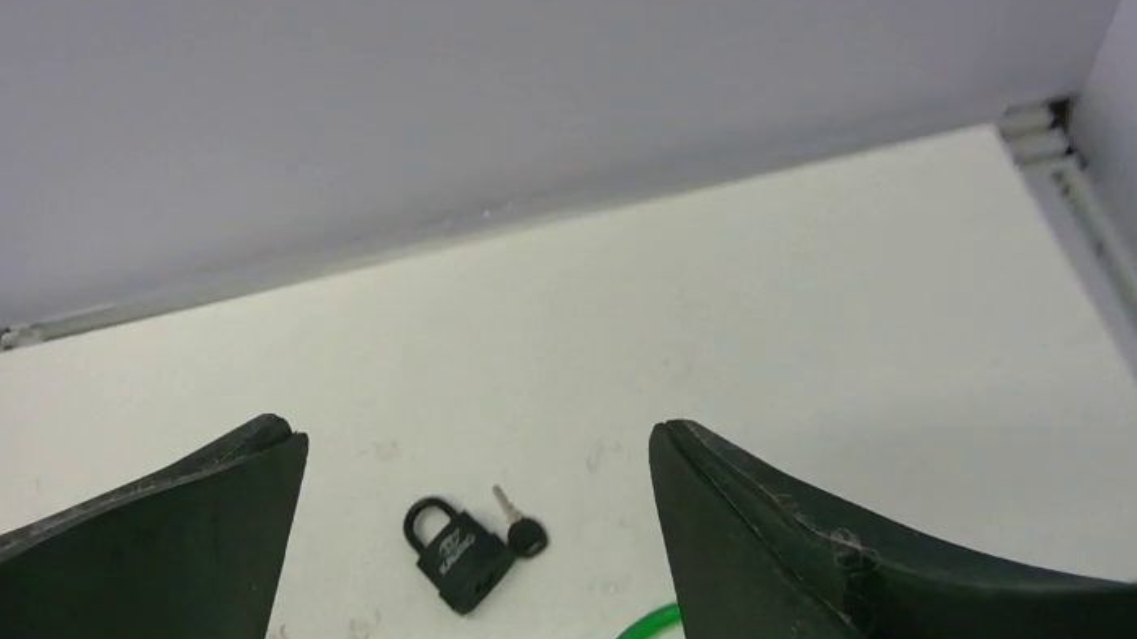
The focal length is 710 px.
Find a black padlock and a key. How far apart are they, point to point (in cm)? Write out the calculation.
Black padlock: at (466, 558), depth ≈ 48.0 cm
Key: at (529, 539), depth ≈ 49.2 cm
Offset in the image plane ≈ 4.5 cm
Depth offset = 49.2 - 48.0 = 1.2 cm
Total distance = sqrt(offset in the image plane^2 + depth offset^2) = sqrt(4.5^2 + 1.2^2) = 4.7 cm
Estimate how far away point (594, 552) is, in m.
0.480
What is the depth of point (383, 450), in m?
0.587
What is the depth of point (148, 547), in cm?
8.4
